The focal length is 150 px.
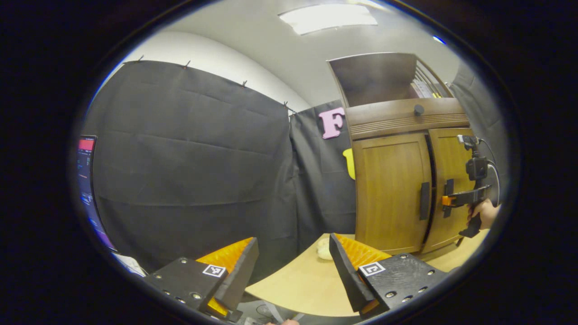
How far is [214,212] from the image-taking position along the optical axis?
0.893 meters

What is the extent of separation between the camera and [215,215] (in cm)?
89.0

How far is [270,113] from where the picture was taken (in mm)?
1558

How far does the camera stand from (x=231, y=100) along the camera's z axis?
119.3 centimetres

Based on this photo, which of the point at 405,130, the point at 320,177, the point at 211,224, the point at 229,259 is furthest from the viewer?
the point at 320,177

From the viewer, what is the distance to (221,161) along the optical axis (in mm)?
1025

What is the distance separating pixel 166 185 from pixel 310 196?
51.57 inches

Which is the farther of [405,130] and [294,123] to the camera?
[294,123]

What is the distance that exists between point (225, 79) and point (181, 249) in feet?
5.879

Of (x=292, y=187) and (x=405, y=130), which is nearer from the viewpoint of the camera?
(x=405, y=130)

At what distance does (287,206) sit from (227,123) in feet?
3.469

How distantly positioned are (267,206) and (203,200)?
1.833 ft

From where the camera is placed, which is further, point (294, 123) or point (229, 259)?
point (294, 123)

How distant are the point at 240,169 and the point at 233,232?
1.903 feet

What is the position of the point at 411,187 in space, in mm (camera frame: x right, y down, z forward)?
(388, 79, 328)

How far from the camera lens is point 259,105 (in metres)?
1.466

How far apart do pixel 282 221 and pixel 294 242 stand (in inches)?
12.98

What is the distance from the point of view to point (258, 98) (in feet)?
4.848

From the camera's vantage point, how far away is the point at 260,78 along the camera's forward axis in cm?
166.2

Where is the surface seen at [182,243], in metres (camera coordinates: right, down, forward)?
(-0.739, 0.616, 0.657)

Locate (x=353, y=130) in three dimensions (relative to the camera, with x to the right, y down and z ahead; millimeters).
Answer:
(227, -138, 456)

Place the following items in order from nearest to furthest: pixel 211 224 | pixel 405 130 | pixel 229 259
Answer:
pixel 229 259 → pixel 405 130 → pixel 211 224

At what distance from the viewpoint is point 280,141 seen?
1557 mm
